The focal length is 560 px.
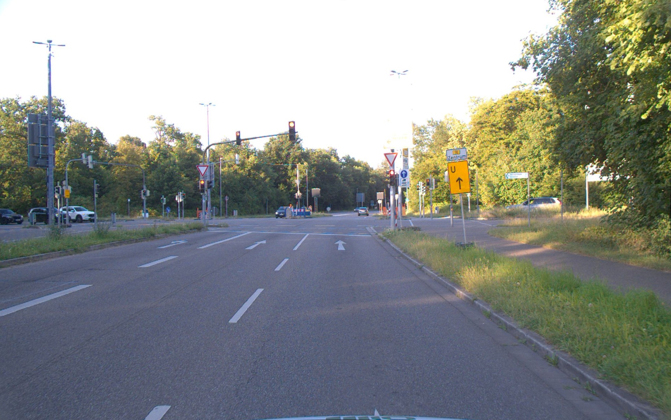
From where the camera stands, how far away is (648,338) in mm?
5341

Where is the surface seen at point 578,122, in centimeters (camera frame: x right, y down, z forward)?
(809, -272, 1919)

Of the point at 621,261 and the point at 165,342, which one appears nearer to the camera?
the point at 165,342

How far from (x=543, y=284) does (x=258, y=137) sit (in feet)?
93.2

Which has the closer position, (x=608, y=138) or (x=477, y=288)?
(x=477, y=288)

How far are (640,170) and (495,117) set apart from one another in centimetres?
6634

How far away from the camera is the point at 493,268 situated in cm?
1132

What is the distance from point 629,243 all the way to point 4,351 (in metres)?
15.5

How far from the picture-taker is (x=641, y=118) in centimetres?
1385

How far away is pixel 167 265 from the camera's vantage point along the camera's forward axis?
46.5ft

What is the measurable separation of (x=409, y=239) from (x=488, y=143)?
201 ft

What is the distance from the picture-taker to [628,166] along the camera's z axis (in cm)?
1638

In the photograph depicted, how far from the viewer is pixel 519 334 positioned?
6723 millimetres

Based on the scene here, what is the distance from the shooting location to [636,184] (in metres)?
14.8

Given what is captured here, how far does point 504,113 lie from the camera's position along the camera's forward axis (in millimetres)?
75314

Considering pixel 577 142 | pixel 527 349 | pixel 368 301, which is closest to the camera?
pixel 527 349

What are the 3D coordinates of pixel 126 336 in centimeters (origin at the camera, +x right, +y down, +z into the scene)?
(-250, 144, 656)

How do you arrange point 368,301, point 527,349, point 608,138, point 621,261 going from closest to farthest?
point 527,349
point 368,301
point 621,261
point 608,138

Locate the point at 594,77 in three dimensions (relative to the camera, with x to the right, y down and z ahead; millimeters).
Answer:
(7962, -3870, 17725)

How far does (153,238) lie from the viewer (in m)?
24.4

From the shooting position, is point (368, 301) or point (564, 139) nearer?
point (368, 301)

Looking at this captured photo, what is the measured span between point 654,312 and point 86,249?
16230 millimetres

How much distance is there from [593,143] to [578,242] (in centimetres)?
294
